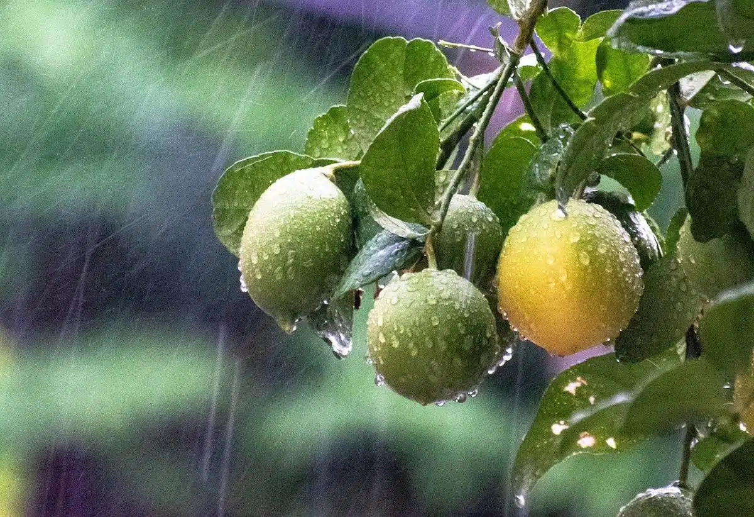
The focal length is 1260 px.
The estimated depth of the surface at (707, 201) from the camera is 49.3 cm.
From where the picture was taken, the twig @ (555, 82) is about 57.4 cm away.
The unripe lemon @ (296, 245) appears at a camera distance of 52.6 cm.
